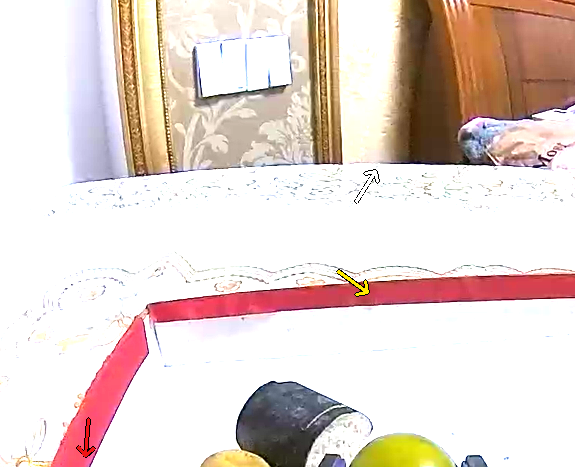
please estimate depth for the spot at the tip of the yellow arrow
25.3 cm

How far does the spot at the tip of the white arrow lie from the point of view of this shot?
56.6 cm

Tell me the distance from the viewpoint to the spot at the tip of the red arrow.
18.0 cm

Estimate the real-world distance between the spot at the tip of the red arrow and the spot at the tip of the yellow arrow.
14.2 cm

